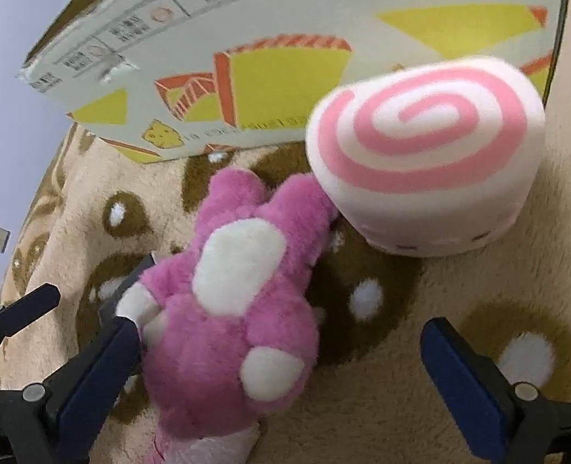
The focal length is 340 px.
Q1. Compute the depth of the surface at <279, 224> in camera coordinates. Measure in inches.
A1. Roughly 5 in.

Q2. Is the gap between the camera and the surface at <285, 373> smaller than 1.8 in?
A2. no

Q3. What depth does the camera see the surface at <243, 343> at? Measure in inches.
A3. That's 4 in.

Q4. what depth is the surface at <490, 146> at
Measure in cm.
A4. 8 cm from the camera.

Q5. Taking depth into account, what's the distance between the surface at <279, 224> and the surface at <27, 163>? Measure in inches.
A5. Around 46 in.

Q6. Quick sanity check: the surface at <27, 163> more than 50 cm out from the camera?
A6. yes

